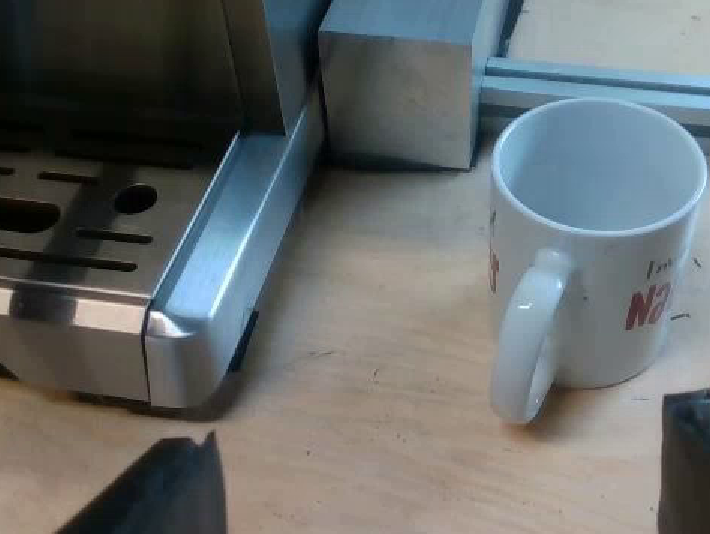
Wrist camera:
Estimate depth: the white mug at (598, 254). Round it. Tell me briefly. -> Along the camera's viewing axis, the white mug at (598, 254) is 33cm out.
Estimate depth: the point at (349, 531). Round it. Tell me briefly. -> Along the camera's viewing axis, the point at (349, 531) is 35cm out.
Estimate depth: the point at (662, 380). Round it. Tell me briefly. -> Along the camera's viewing axis, the point at (662, 380) is 39cm out.
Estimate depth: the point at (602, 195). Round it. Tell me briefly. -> Along the camera's viewing axis, the point at (602, 195) is 40cm out.
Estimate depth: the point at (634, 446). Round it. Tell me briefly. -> Along the camera's viewing axis, the point at (634, 446) is 37cm out.
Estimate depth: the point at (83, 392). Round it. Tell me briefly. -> Along the camera's viewing axis, the point at (83, 392) is 39cm out.
